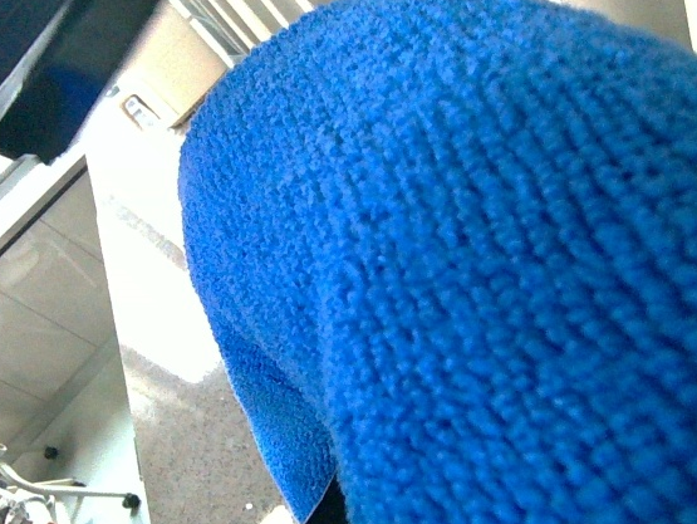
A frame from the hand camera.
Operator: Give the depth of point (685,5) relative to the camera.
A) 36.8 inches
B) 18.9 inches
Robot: B)
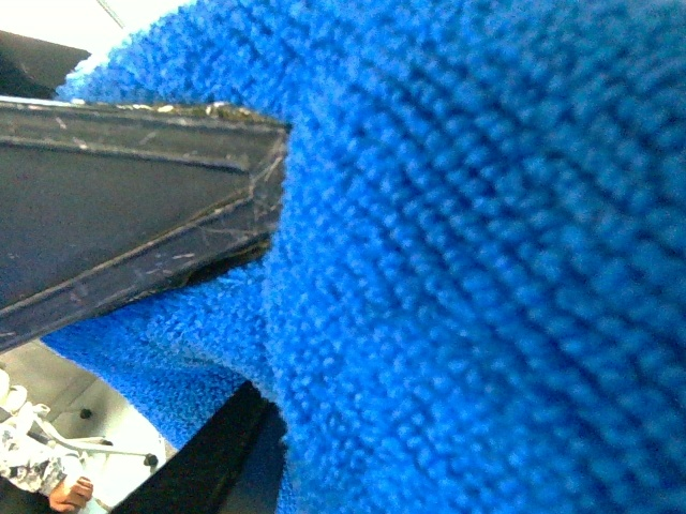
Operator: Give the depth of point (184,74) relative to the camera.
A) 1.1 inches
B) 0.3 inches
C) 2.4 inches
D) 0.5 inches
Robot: C)
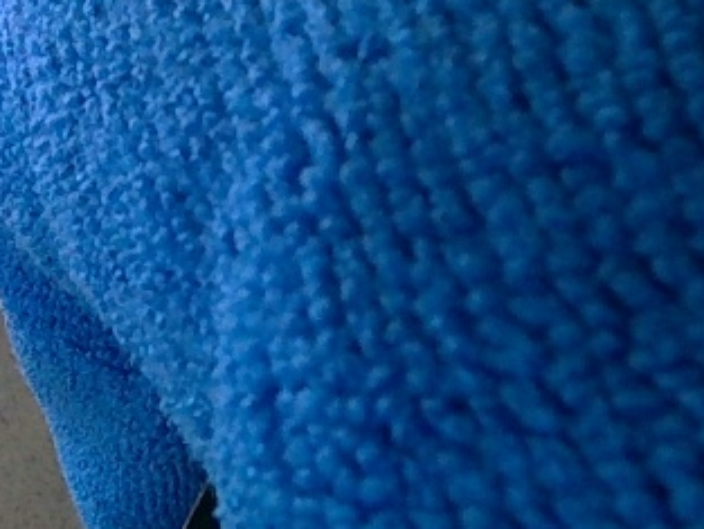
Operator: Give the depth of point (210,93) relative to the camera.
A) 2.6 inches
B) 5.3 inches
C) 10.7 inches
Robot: A)
